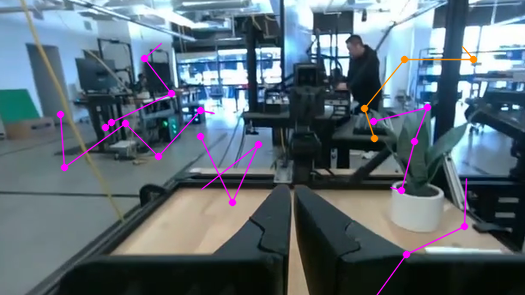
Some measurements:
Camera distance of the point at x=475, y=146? About 3.61 metres.
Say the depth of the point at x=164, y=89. The camera is 5.00 metres from the point at x=164, y=89.
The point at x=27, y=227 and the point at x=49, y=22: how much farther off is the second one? My estimate is 2.56 metres.
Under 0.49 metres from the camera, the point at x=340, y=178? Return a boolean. false
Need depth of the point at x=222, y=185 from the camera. Its depth is about 0.82 metres.
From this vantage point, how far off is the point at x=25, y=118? Around 5.36 metres.
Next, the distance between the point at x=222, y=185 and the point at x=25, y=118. Roughly 6.38 metres.
